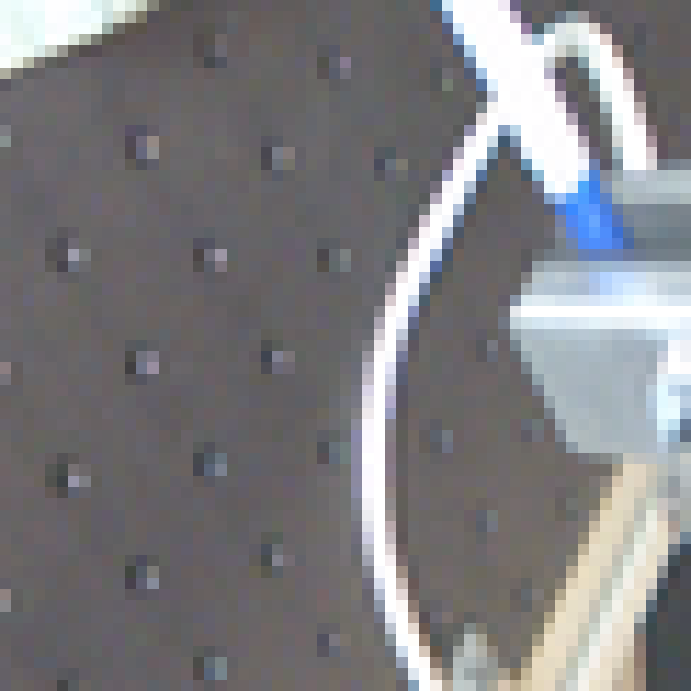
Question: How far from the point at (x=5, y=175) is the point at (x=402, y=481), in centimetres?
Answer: Between the point at (x=402, y=481) and the point at (x=5, y=175), the distance is 12.1 cm.

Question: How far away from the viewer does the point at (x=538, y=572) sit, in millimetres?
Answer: Looking through the camera, the point at (x=538, y=572) is about 339 mm away.

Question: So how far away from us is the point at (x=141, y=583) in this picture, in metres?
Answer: The point at (x=141, y=583) lies at roughly 0.261 m from the camera.

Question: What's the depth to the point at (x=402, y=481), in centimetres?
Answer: From the viewpoint of this photo, the point at (x=402, y=481) is 30.6 cm away.

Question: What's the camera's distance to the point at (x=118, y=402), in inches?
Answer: The point at (x=118, y=402) sits 10.0 in from the camera.

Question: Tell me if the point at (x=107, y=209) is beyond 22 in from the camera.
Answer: no

